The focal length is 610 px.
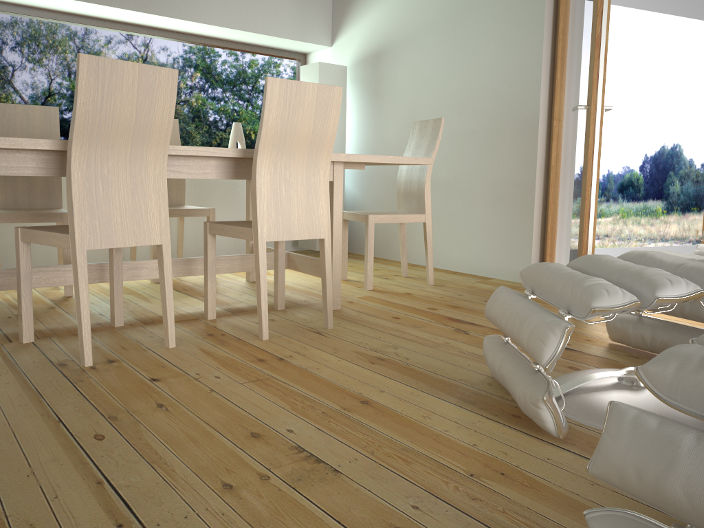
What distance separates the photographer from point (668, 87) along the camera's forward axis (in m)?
21.2

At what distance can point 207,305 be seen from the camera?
273cm

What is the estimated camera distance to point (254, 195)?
240 centimetres

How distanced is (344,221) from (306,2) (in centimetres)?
235

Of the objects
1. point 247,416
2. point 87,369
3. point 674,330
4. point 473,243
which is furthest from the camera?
point 473,243

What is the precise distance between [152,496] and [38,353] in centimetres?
120

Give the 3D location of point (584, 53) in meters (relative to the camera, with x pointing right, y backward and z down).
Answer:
(1.18, -3.08, -0.97)

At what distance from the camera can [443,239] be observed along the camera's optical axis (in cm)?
442

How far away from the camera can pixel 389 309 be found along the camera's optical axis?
3039 mm

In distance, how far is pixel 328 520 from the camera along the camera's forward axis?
115cm

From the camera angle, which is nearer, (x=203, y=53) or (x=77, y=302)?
(x=77, y=302)

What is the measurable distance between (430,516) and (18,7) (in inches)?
176

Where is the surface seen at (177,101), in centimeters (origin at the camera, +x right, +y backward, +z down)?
(-143, -500, -118)

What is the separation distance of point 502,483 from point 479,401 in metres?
0.49

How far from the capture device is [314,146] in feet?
8.20

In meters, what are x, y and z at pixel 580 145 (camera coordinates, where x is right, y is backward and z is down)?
(1.16, -3.10, -0.51)

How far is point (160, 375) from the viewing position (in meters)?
1.97

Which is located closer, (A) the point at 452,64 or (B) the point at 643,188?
(A) the point at 452,64

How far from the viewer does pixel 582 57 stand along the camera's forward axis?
3122 millimetres

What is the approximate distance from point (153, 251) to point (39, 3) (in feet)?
6.61

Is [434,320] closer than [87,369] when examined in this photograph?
No

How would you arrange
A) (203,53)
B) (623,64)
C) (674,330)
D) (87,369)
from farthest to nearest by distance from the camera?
(623,64)
(203,53)
(674,330)
(87,369)

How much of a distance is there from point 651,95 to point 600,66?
67.8ft
